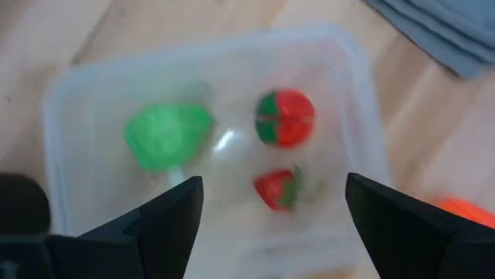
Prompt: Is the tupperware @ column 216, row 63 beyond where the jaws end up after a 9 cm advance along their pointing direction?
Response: Yes

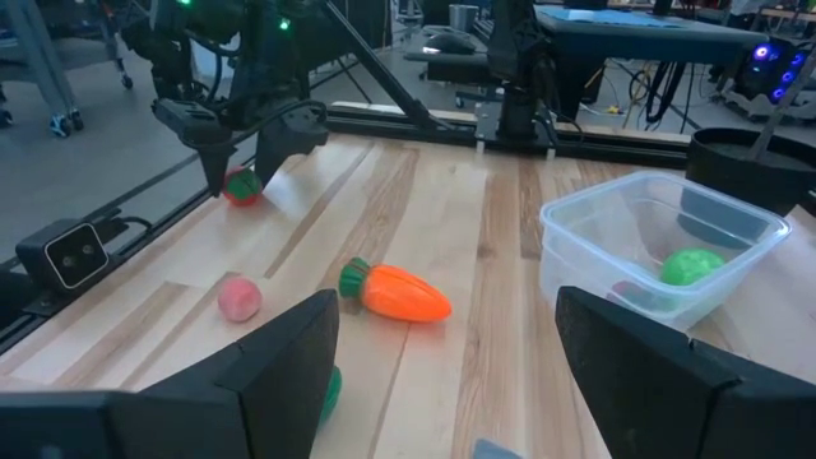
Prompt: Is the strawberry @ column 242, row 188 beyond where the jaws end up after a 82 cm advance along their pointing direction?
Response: No

